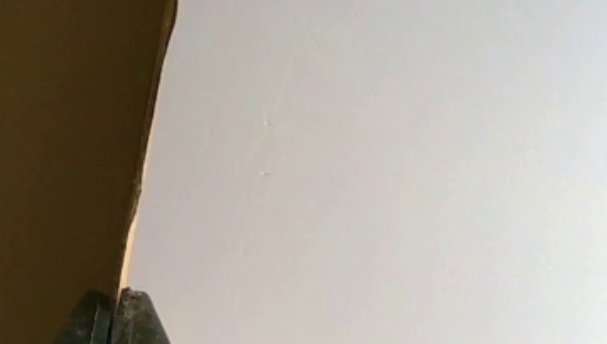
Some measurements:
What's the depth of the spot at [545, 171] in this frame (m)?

The camera is 0.645 meters from the spot at [545, 171].

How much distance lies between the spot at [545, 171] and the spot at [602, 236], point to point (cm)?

approx 7.7 centimeters

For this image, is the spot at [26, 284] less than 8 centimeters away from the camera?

no

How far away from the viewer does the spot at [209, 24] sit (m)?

0.573 meters.

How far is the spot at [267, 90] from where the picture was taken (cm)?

Roughly 58.9 centimeters from the viewpoint.

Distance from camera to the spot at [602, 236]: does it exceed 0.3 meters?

yes

